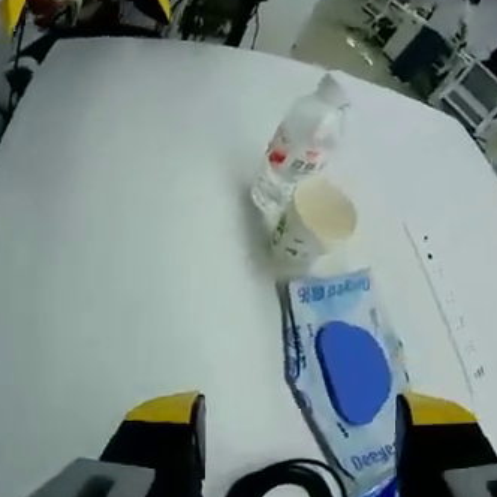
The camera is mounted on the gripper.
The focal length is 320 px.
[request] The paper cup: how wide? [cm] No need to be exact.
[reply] 6cm
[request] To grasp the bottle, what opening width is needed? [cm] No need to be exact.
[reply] 6cm
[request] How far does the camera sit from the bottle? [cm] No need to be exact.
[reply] 27cm
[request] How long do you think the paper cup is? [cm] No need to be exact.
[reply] 8cm
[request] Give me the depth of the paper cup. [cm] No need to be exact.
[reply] 28cm
